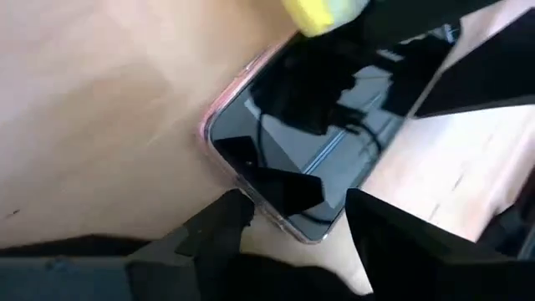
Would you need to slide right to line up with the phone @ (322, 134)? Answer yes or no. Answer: Yes
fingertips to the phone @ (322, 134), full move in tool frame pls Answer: 1.2 cm right, 2.3 cm up and 1.2 cm forward
